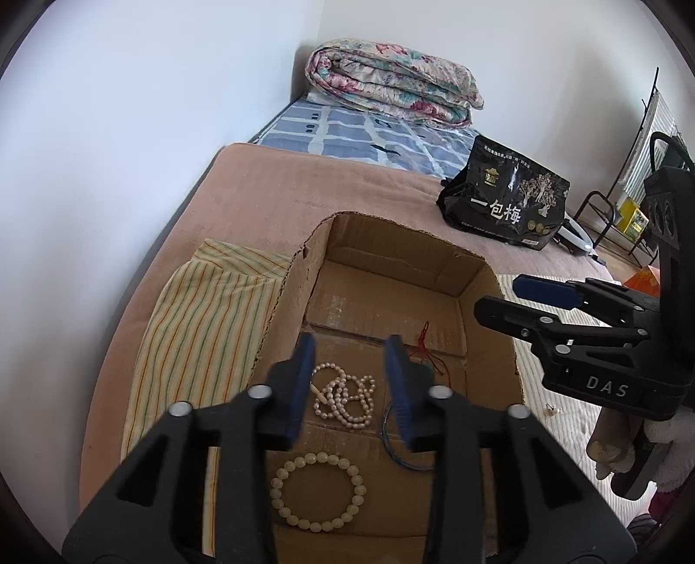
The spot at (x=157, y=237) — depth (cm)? 26.8 cm.
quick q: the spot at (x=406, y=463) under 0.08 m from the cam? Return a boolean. False
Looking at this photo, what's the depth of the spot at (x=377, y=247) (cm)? I'd estimate 25.9 cm.
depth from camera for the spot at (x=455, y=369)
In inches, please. That's 8.6 in.
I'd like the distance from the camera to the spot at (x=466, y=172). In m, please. Roughly 0.342 m from the viewpoint.
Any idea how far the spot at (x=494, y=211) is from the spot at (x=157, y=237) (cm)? Looks like 48.1 cm.
